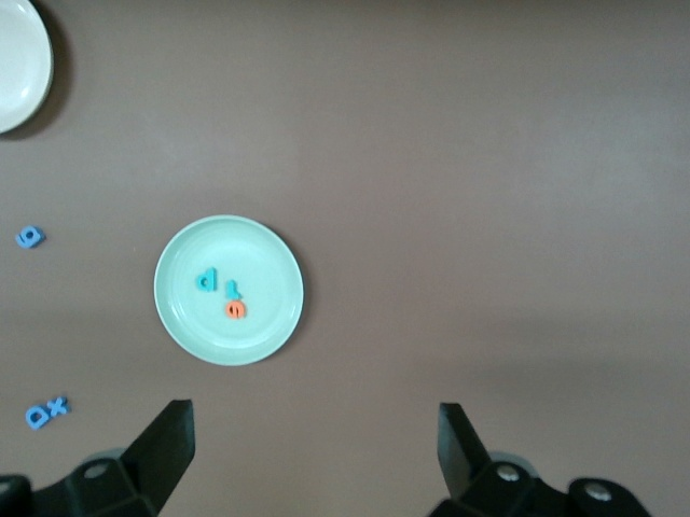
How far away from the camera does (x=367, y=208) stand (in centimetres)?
55.2

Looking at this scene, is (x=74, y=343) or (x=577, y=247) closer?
(x=577, y=247)

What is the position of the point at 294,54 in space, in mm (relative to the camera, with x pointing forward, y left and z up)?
(536, 68, 266)

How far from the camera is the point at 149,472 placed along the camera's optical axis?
11.6 centimetres

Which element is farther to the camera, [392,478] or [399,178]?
[392,478]

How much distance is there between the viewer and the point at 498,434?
0.576 meters

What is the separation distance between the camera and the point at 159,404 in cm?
59.4

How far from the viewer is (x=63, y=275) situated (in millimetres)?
580

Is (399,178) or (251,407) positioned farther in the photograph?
(251,407)

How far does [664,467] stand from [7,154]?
3.280 ft

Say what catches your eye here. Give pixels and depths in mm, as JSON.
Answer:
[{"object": "green plate", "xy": [189, 324], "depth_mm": 570}]

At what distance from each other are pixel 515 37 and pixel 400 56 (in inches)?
5.77

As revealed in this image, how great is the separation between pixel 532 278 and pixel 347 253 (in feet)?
0.810

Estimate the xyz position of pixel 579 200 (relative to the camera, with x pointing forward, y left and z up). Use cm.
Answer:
(53.9, -30.1, 7.7)

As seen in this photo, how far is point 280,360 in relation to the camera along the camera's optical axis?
0.579 metres

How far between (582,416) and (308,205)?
0.472 m

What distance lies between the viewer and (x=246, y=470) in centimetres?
59.9

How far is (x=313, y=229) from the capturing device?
558 mm
